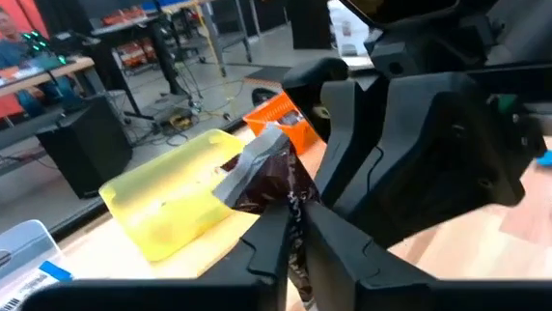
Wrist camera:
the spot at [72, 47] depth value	2.77 metres
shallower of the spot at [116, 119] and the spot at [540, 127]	the spot at [540, 127]
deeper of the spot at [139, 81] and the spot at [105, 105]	the spot at [139, 81]
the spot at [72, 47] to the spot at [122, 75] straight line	0.52 metres
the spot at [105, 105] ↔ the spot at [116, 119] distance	0.16 metres
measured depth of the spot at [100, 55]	3.03 metres
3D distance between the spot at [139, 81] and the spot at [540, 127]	5.01 metres
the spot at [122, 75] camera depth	3.22 metres
